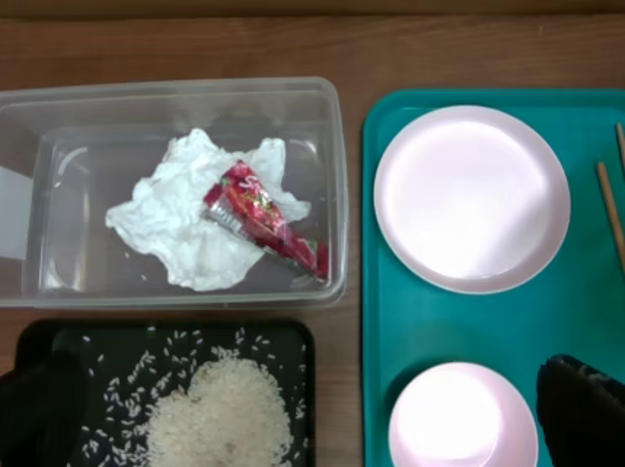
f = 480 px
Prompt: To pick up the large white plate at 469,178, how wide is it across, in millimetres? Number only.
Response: 187

